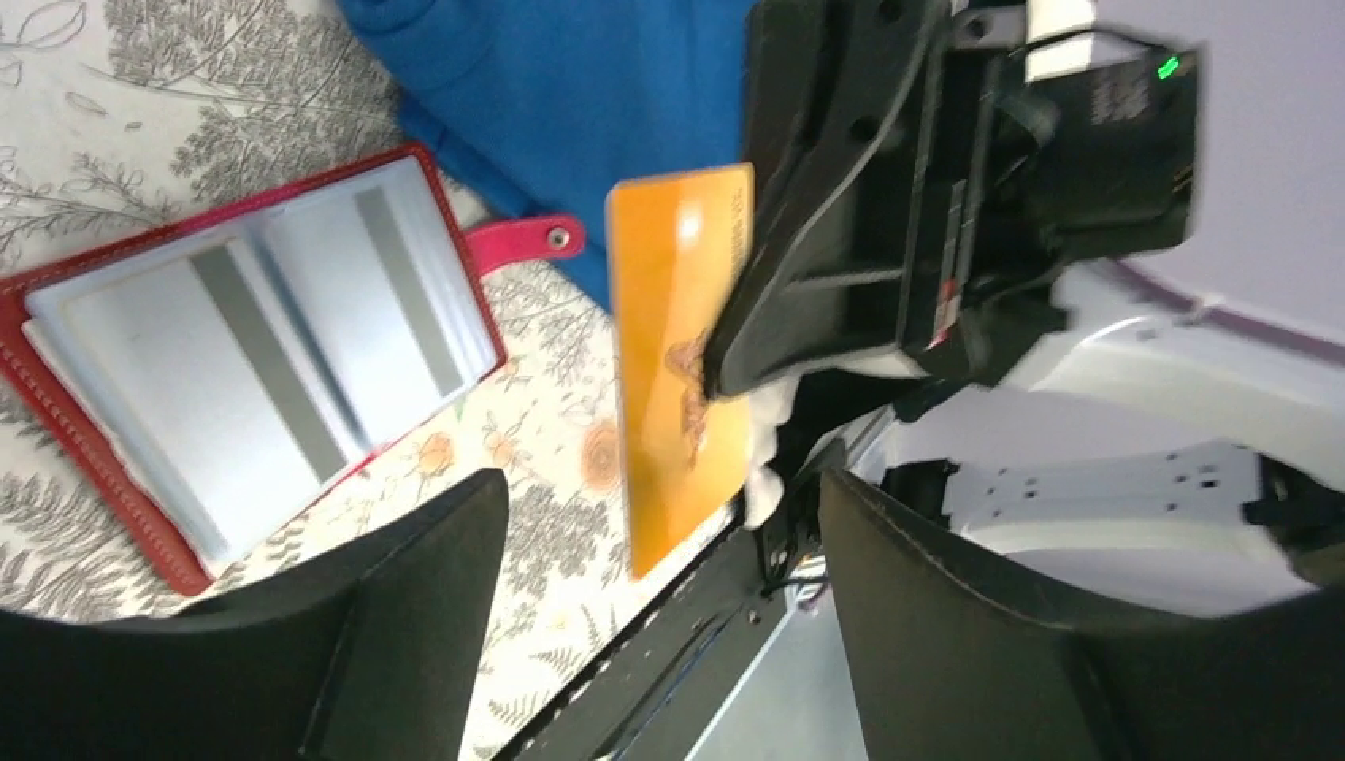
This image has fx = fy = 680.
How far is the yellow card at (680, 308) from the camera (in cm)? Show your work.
Real size: about 8.3 cm
Edges: (680, 175), (680, 544)
Size in pixels = 544 - 175 = 369 px
Distance = focal length * real size / size in pixels = 680 * 8.3 / 369 = 15.3 cm
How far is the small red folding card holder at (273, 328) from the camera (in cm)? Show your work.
Real size: about 15.6 cm
Edges: (72, 457), (438, 182)
Size in pixels = sqrt((438 - 72)^2 + (457 - 182)^2) = 458 px
Distance = focal length * real size / size in pixels = 680 * 15.6 / 458 = 23.2 cm
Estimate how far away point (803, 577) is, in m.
0.61
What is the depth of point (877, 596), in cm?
10.8
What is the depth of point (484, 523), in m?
0.13
